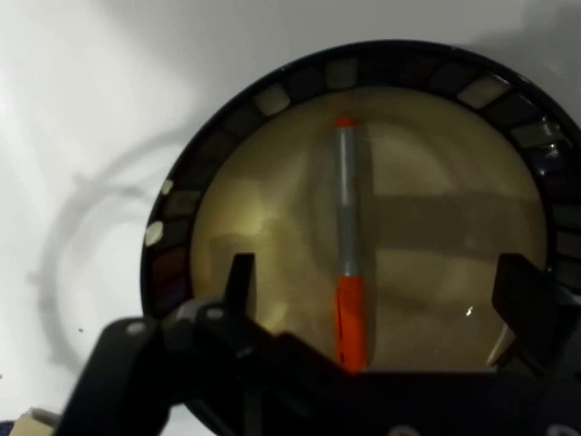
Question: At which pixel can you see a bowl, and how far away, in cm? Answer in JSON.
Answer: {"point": [444, 230], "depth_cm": 23.0}

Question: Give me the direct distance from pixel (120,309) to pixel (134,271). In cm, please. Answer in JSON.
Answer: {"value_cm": 2.5}

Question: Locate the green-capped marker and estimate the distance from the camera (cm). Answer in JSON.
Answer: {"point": null, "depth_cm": null}

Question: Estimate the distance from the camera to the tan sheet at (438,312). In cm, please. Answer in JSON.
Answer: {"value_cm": null}

